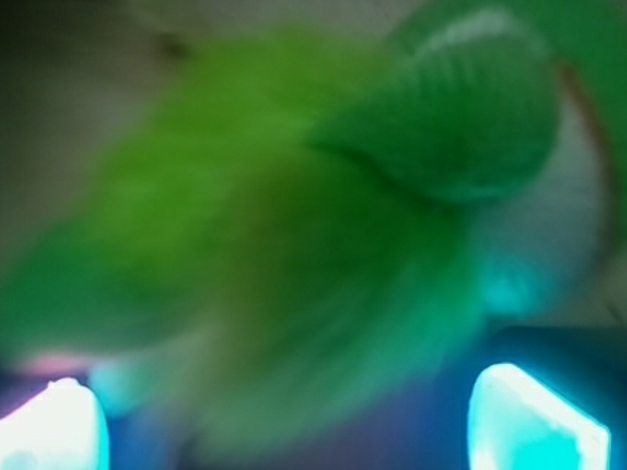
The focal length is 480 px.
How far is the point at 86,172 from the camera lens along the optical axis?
0.075m

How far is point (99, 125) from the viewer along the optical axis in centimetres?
7.5

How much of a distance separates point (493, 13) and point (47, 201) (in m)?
0.078

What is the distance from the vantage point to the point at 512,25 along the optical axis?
7.6 cm

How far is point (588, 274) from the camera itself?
3.06 inches

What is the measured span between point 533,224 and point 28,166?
0.268ft

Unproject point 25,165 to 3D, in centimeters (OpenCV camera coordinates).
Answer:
(-4.7, -1.1, 7.4)

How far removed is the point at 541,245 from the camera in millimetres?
77

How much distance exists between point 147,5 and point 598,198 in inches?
3.09

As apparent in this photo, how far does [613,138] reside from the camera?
0.077 m

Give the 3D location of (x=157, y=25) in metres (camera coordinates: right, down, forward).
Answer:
(-0.025, -0.034, 0.074)

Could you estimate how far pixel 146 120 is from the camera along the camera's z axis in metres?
0.076

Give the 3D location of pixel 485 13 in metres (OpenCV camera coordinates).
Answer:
(0.027, -0.035, 0.075)

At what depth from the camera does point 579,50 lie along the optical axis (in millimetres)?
76

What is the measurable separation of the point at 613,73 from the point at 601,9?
0.034ft

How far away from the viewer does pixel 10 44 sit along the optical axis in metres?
0.072
